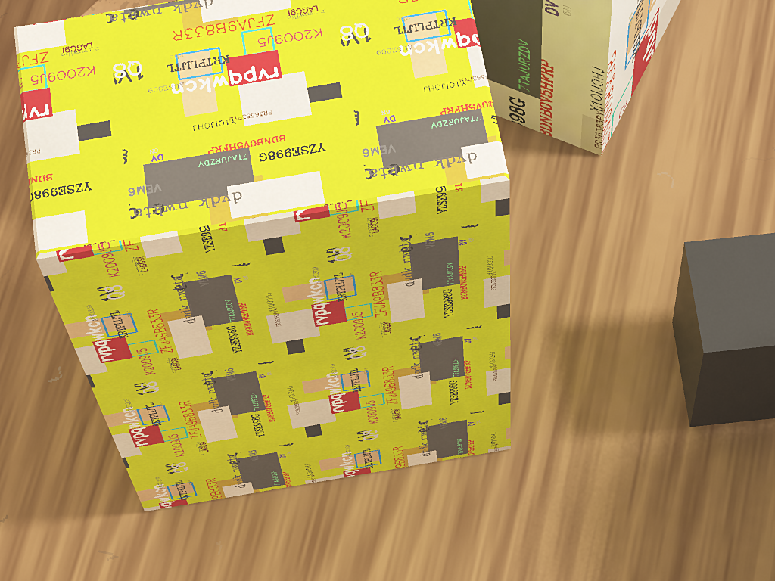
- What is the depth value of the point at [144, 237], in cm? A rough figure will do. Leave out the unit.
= 44
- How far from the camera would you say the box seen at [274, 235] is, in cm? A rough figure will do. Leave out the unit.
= 45
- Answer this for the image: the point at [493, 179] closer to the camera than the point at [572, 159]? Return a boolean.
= true
